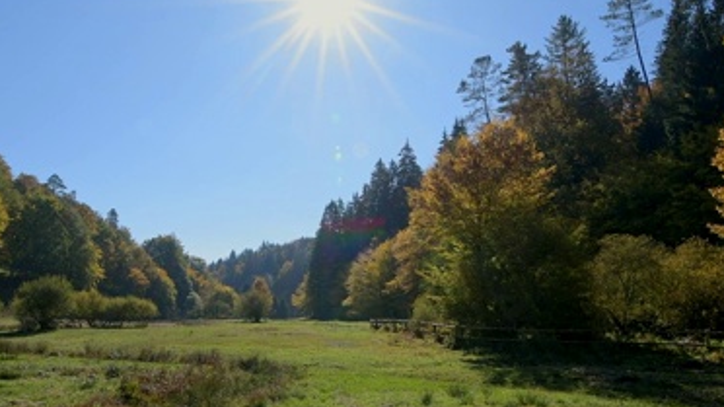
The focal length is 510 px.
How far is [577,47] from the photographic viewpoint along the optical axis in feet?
212

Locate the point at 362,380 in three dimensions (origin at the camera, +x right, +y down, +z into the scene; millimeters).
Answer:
(37, 7672, 21459)

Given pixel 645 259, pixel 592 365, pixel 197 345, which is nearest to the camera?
pixel 592 365

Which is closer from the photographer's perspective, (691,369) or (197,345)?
(691,369)

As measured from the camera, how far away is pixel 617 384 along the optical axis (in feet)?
64.7

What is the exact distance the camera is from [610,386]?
19.4 m

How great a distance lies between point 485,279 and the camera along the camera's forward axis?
3580 centimetres

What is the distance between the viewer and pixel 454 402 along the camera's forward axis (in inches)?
643

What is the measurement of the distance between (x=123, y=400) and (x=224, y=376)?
554cm

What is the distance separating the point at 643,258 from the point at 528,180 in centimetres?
902

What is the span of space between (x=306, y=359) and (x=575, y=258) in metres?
18.2

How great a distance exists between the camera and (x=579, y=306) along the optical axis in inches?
1274

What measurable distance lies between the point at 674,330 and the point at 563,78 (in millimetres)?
39631

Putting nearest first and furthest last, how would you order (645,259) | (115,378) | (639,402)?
(639,402)
(115,378)
(645,259)

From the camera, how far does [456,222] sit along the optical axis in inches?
1489

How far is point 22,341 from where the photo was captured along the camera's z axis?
122 ft

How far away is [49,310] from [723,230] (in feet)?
196

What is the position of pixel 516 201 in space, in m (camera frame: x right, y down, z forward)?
(10.70, 0.03, 36.49)

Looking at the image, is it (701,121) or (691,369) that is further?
(701,121)

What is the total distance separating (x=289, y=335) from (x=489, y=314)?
2173 centimetres

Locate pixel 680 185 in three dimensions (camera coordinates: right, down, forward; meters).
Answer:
(24.82, -1.14, 41.82)

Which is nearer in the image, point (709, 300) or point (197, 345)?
point (709, 300)

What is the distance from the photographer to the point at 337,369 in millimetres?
25778
